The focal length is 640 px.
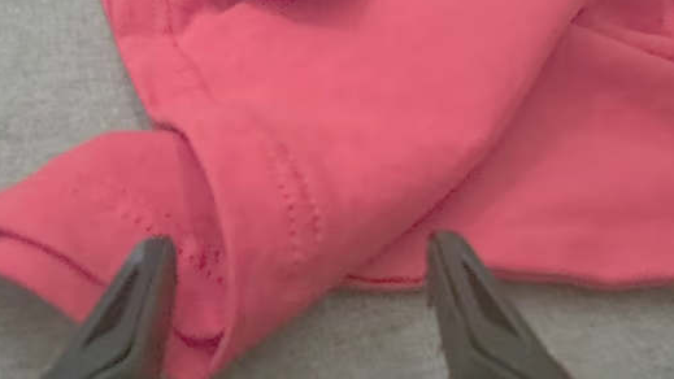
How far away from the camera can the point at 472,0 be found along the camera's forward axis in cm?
16.7

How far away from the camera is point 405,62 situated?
0.510ft

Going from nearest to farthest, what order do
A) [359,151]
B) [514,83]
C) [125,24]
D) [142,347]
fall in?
[142,347] < [359,151] < [514,83] < [125,24]

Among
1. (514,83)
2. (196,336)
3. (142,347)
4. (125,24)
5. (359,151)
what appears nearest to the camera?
(142,347)

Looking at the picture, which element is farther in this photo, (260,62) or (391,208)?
(260,62)

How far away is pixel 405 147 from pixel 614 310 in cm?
5.6

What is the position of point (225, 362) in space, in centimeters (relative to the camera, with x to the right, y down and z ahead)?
(-1.8, 2.8, 10.2)

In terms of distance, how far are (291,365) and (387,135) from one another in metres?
0.051

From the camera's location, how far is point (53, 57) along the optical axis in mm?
168

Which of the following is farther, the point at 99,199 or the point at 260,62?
the point at 260,62

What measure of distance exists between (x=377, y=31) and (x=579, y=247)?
0.072m

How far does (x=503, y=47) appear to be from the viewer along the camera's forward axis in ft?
0.509

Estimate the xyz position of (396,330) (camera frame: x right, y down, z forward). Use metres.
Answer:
(0.011, 0.027, 0.122)

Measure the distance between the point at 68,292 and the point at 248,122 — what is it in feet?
0.145

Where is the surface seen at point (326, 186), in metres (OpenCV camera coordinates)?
(-0.002, -0.001, 0.115)

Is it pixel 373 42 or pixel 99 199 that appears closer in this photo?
pixel 99 199

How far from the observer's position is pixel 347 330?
0.121 meters

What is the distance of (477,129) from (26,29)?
0.129 metres

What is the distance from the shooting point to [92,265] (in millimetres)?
102

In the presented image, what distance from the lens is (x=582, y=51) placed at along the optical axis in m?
0.175

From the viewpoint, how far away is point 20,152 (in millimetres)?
139

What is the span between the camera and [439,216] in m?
0.138

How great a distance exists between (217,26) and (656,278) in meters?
0.124
